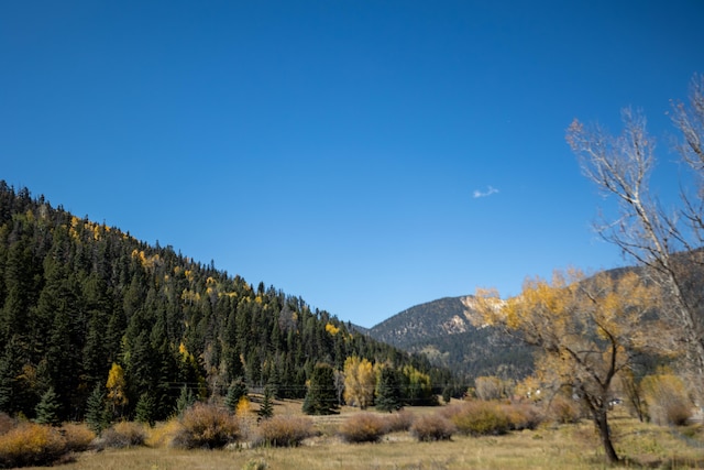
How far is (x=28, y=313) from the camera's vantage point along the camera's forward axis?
71.6 m

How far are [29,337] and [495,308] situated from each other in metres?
72.4

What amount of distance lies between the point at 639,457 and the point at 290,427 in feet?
80.7

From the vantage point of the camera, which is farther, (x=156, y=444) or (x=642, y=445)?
(x=156, y=444)

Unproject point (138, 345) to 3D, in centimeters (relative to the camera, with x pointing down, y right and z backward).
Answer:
(1709, -3325, -6769)

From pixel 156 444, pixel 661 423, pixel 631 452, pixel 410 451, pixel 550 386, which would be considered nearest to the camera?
pixel 550 386

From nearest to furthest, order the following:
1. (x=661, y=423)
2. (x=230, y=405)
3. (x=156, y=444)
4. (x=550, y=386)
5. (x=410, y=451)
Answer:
(x=550, y=386), (x=410, y=451), (x=156, y=444), (x=661, y=423), (x=230, y=405)

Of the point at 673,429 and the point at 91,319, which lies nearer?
the point at 673,429

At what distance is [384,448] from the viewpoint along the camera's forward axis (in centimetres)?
3125

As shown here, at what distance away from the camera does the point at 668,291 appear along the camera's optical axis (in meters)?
12.6

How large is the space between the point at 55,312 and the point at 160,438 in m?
46.9

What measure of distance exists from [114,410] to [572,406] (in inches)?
2360

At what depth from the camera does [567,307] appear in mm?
18562

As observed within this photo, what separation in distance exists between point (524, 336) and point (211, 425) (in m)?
24.3

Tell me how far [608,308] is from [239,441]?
28.4m

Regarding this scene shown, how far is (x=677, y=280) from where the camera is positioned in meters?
11.7

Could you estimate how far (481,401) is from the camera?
4356cm

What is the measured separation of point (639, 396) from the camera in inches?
1980

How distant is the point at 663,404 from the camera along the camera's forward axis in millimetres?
39438

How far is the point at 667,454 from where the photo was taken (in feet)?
67.9

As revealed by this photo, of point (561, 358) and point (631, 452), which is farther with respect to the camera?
point (631, 452)

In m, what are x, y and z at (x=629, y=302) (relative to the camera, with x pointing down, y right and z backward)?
(2.67, 11.04, -17.31)

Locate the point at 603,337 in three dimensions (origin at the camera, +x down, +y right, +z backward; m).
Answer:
(4.17, 10.24, -17.75)
